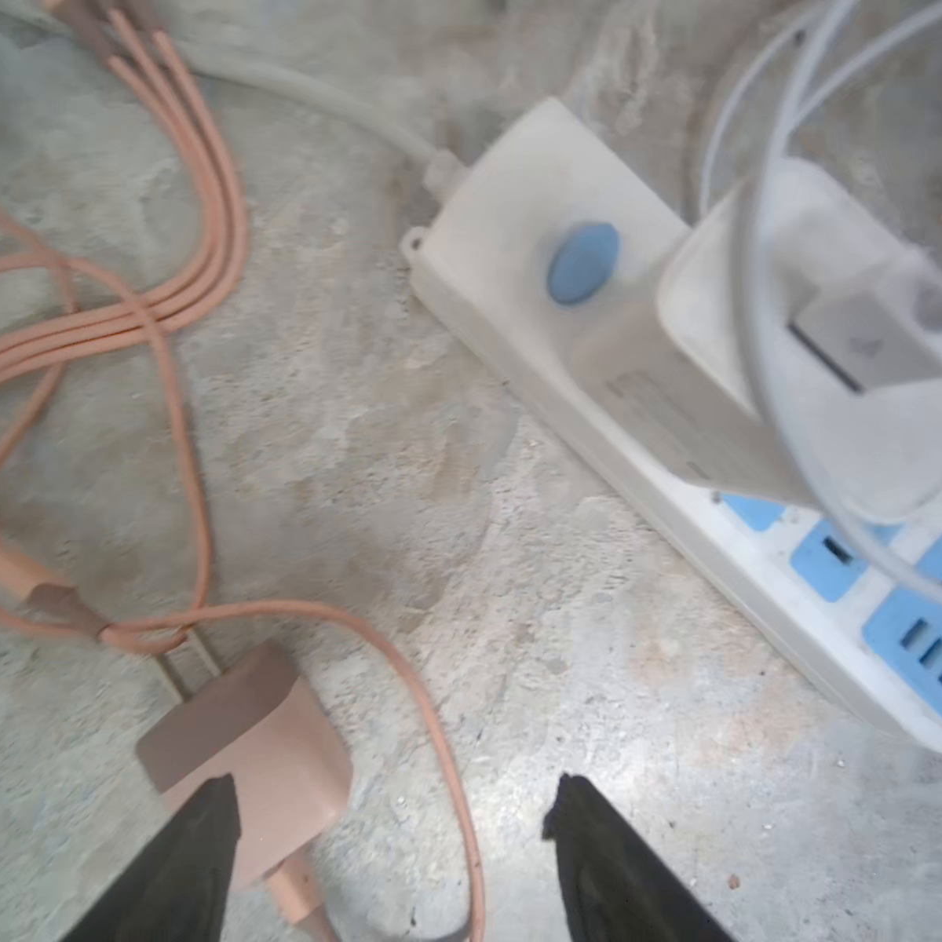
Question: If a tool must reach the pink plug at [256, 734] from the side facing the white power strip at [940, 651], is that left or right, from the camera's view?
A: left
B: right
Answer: B: right

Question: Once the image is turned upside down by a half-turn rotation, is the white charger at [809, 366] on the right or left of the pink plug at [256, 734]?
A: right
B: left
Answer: B: left

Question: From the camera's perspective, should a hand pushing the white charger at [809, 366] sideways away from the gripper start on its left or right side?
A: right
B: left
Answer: B: left

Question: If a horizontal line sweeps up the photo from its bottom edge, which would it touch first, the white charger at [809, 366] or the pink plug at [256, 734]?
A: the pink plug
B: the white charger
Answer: A: the pink plug

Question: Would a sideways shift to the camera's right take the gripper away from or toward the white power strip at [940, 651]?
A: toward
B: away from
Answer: A: toward

